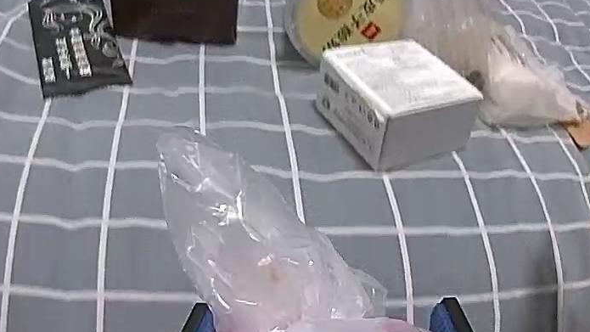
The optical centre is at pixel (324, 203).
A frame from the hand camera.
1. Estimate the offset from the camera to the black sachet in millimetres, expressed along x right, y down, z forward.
(-172, -103, 323)
